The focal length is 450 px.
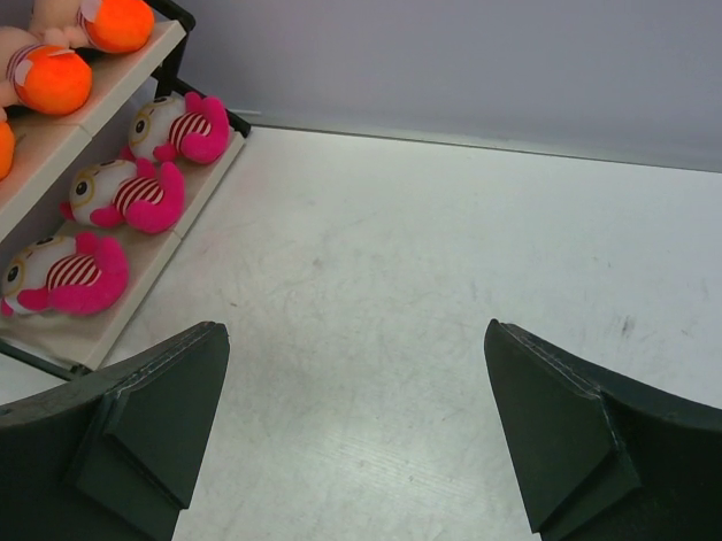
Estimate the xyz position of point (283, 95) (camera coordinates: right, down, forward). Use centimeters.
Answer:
(-14.1, -31.8, 81.8)

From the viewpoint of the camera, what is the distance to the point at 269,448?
0.501 metres

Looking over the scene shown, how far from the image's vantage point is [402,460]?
46.3 cm

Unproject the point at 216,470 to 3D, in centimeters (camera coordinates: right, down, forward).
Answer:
(-16.1, 22.3, 50.0)

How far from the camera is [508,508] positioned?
0.419 metres

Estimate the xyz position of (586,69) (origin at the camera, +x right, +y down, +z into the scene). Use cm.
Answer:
(28.6, -25.5, 57.0)

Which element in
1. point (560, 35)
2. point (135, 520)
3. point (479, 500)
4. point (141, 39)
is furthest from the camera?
point (141, 39)

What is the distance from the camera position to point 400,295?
1.882 ft

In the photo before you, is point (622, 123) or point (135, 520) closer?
point (135, 520)

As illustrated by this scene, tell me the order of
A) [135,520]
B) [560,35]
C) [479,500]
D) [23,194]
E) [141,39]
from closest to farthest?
1. [135,520]
2. [479,500]
3. [23,194]
4. [560,35]
5. [141,39]

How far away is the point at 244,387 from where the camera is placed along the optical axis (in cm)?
55.0

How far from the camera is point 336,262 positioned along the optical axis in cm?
62.7

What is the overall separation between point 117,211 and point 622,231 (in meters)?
0.692

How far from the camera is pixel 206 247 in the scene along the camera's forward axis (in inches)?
27.60

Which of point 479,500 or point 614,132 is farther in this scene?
point 614,132

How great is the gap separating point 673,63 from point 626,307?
0.962 ft

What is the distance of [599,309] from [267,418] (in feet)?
1.300

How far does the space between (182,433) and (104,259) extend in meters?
0.579

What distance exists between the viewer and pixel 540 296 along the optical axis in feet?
1.740

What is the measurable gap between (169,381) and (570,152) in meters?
0.677

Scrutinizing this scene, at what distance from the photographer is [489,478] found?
43.6cm

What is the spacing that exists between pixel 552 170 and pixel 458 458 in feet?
1.354

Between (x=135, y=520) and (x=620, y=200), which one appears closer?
(x=135, y=520)
